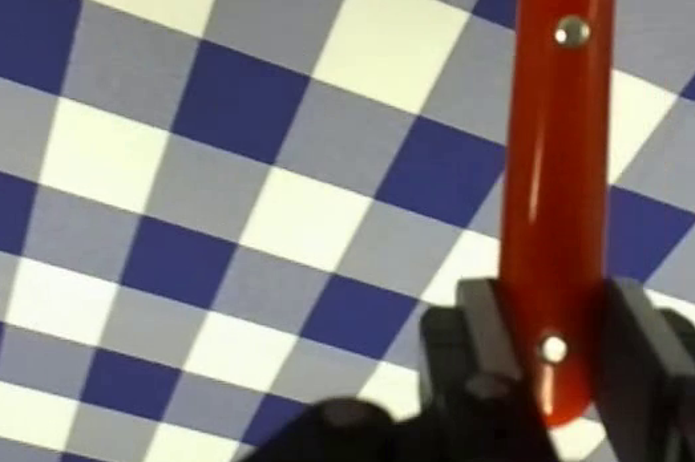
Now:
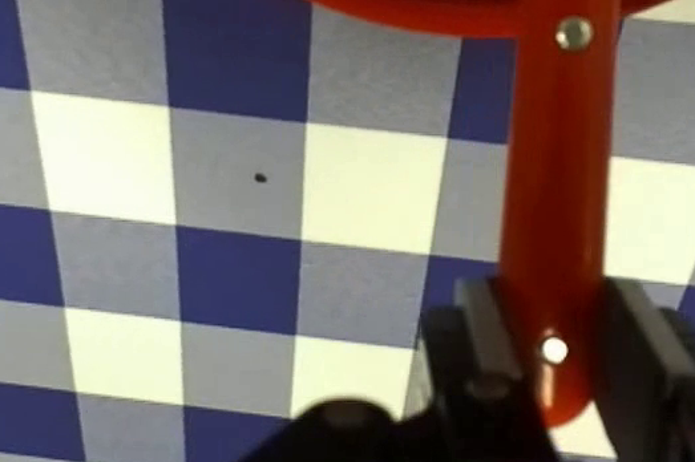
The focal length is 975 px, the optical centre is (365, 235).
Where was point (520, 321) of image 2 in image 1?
on the gripper
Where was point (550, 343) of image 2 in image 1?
moved
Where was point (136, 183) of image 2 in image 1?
out of view
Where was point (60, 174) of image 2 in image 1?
out of view
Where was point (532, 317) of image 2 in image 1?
on the gripper
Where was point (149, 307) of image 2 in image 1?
out of view
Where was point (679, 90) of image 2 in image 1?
out of view
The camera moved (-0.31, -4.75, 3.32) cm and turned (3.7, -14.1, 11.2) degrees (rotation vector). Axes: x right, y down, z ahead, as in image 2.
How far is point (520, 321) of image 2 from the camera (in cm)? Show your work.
Same point in image 1: it moves with the camera, so can't triangulate
Depth by eye ≈ 16.0 cm
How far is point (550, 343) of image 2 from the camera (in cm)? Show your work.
Same point in image 1: it moved, so can't triangulate
Depth by eye ≈ 16.2 cm
